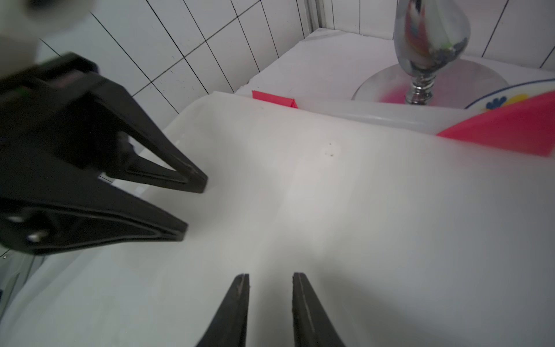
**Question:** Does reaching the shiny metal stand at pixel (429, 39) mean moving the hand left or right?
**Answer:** Right

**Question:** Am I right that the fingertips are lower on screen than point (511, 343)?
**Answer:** No

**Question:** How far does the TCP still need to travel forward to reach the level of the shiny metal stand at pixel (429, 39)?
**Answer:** ~0.134 metres

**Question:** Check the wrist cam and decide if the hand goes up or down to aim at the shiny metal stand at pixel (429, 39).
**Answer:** Up

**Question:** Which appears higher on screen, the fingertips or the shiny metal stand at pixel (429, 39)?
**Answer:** The shiny metal stand at pixel (429, 39)

